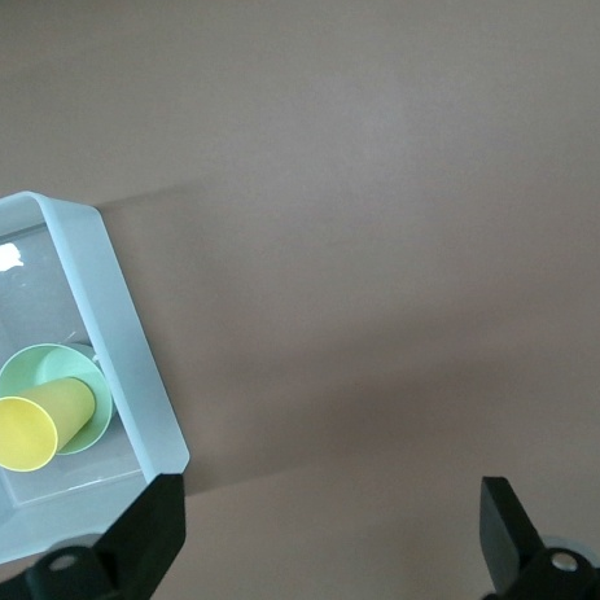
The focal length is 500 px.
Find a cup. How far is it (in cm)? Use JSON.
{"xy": [23, 428], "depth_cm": 47.5}
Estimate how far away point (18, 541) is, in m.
0.512
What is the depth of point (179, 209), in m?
0.530
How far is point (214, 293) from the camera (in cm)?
54.4
